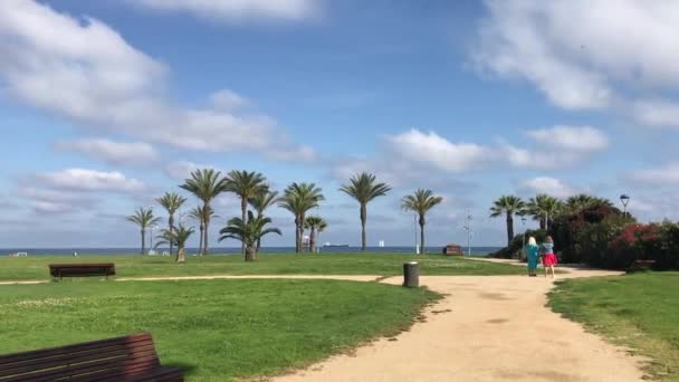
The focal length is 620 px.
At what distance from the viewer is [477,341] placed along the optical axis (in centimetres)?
1049

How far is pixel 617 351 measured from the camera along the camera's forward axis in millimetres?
9508

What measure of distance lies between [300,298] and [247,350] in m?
6.44

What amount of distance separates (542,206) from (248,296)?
5607 cm

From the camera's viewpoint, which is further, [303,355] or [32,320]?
[32,320]

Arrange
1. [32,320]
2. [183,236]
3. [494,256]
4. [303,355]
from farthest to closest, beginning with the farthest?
[494,256] > [183,236] > [32,320] > [303,355]

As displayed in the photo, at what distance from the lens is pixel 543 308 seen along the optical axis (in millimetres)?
14688

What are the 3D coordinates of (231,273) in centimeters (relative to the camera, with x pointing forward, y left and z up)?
(2784, 483, -368)

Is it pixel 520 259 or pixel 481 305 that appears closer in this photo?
pixel 481 305

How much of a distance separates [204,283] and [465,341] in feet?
40.9

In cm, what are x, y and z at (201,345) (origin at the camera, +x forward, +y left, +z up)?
(950, 211, -236)

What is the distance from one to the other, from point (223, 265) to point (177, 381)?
2789cm

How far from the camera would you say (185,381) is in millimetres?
7465

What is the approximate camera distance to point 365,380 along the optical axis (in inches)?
307

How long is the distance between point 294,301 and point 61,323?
17.6 ft

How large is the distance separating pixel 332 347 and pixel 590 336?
15.2 ft

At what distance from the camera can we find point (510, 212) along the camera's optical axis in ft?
221

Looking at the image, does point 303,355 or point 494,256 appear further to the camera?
point 494,256

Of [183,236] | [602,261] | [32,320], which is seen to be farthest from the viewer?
[183,236]

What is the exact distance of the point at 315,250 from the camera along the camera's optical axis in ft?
239

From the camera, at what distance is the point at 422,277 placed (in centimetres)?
2411

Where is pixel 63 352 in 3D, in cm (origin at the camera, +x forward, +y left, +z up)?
(588, 262, -153)

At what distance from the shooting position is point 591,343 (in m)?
10.2
